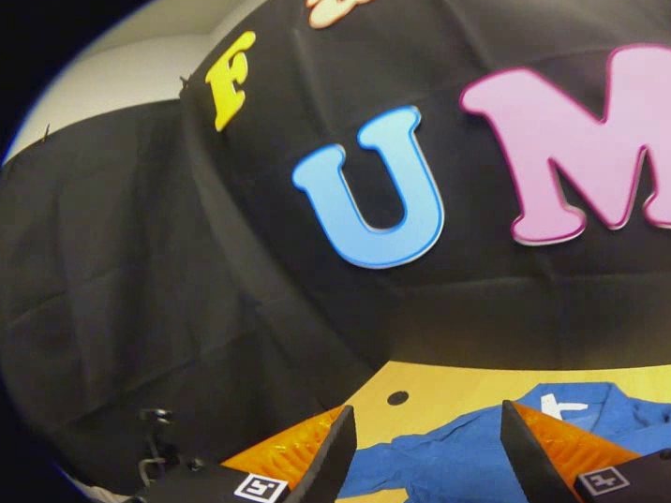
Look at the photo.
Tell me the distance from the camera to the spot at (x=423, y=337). 26.0 inches.
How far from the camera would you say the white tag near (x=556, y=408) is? 13.7 inches.
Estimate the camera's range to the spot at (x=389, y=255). 23.3 inches.
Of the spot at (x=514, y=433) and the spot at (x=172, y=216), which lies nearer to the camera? The spot at (x=514, y=433).
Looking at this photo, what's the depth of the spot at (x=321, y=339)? 34.6 inches.
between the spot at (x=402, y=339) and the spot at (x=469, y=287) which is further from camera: The spot at (x=402, y=339).
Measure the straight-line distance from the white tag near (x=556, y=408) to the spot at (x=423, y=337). 14.3 inches.
